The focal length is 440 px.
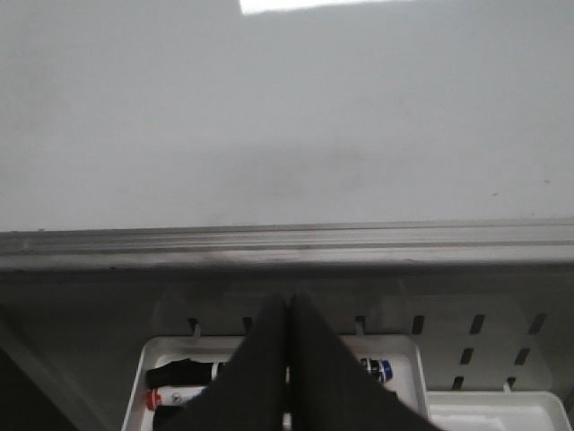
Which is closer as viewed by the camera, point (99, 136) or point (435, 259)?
point (435, 259)

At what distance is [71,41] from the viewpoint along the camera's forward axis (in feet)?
0.697

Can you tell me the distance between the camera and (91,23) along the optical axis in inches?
8.32

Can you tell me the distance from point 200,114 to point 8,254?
0.114 metres

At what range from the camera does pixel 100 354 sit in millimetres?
360

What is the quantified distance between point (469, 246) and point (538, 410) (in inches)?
9.79

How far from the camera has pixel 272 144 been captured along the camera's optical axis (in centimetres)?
20.1

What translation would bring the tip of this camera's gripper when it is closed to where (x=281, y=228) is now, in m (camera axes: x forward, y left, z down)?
(0.082, 0.005, -0.022)

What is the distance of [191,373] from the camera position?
12.31 inches

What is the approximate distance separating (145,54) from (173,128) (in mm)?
38

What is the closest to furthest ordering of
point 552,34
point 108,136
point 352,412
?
point 352,412 → point 552,34 → point 108,136

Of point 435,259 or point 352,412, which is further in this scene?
point 435,259

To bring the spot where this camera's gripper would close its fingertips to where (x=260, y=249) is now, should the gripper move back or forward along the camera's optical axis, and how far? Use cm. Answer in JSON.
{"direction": "forward", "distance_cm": 8.1}

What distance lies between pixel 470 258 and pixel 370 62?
0.311 feet

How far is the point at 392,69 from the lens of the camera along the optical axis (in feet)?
0.637

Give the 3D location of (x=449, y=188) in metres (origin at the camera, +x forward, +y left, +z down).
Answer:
(0.191, -0.069, -0.008)

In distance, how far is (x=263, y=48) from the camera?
201 mm

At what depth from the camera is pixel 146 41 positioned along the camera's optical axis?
0.208 m

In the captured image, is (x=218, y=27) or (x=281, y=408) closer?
(x=281, y=408)

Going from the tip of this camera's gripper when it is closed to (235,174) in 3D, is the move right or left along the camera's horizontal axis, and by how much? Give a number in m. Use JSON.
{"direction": "left", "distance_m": 0.026}

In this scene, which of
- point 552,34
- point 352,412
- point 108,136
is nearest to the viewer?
point 352,412

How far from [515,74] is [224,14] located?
0.131m

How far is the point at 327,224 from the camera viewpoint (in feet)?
0.646

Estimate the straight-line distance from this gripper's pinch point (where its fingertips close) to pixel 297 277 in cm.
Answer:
8.8

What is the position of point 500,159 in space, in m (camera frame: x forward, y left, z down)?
(0.188, -0.089, -0.020)

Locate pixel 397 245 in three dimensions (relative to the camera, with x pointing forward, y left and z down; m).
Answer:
(0.191, -0.047, 0.017)

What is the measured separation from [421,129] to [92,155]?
0.499 feet
